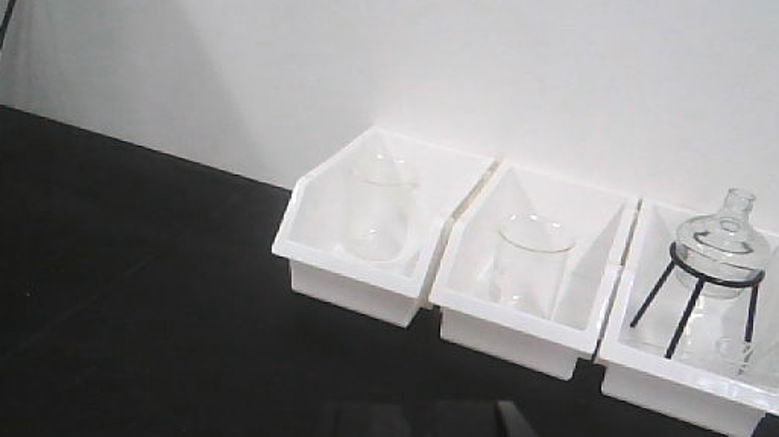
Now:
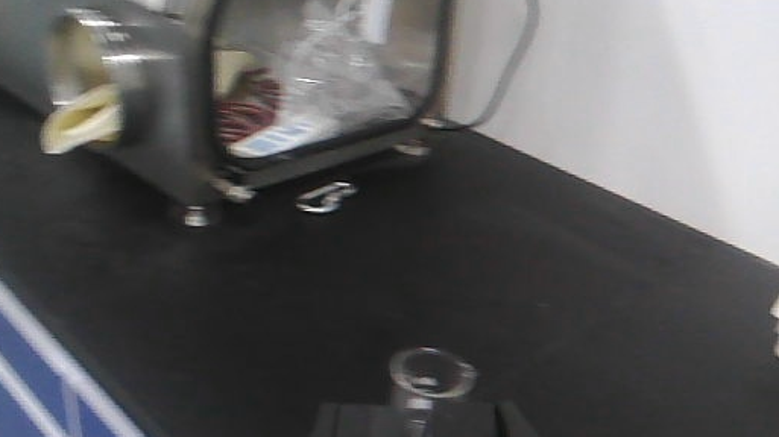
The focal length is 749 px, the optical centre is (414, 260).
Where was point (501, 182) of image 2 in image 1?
[14, 160]
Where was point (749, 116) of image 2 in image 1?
[250, 52]
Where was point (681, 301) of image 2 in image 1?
[202, 255]
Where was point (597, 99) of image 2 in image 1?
[108, 51]
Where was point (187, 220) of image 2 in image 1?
out of view
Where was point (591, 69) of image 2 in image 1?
[91, 18]
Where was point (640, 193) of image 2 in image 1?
[179, 147]
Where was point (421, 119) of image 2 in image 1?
out of view
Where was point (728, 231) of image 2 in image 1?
[267, 172]
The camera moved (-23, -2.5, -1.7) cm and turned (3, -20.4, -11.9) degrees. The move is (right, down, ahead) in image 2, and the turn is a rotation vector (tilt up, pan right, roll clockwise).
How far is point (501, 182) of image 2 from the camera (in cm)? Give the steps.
Match in image 1: (14, 160)
Lens distortion: small
With the camera's turn undone = (14, 160) rotated by (-3, 20.4, 11.9) degrees = (334, 163)
Parallax in x = 334 − 501 = -167 px
Pixels from centre = 334 − 414 = -80 px
Depth = (focal length × move right − pixels from centre × move ahead) ÷ parallax = (749 × (-23) − (-80) × (-1.7)) ÷ (-167) = (-17227 − 136) ÷ (-167) = -17363 ÷ (-167) = 104.0 cm
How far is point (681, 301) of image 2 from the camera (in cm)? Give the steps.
Match in image 1: (202, 255)
Lens distortion: small
With the camera's turn undone = (202, 255) rotated by (-3, 20.4, 11.9) degrees = (474, 279)
Parallax in x = 474 − 681 = -207 px
Pixels from centre = 474 − 414 = 60 px
Depth = (focal length × move right − pixels from centre × move ahead) ÷ parallax = (749 × (-23) − 60 × (-1.7)) ÷ (-207) = (-17227 − (-102)) ÷ (-207) = -17125 ÷ (-207) = 82.7 cm
